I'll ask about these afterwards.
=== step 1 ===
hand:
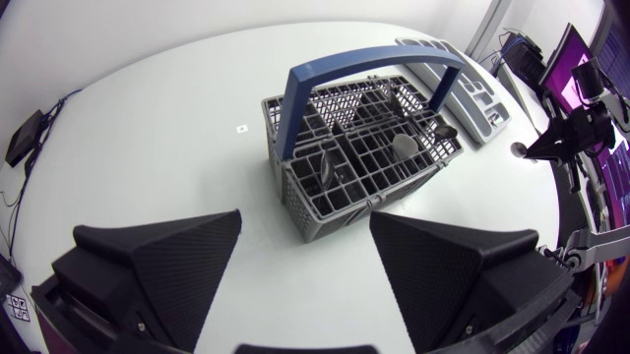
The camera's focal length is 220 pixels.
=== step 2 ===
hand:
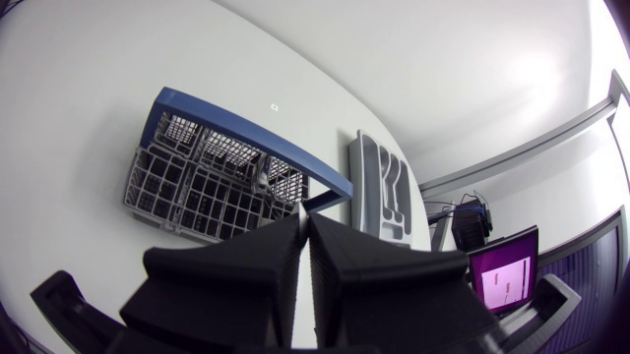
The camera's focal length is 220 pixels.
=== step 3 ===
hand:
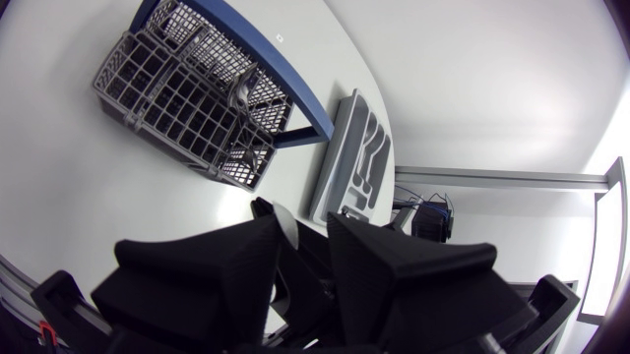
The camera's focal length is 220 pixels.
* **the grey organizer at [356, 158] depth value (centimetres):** 56.9
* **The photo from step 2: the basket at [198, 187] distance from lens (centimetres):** 22.1
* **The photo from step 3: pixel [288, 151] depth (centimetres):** 45.9
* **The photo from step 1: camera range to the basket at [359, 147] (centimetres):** 22.5
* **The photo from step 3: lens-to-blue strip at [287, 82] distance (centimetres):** 15.9
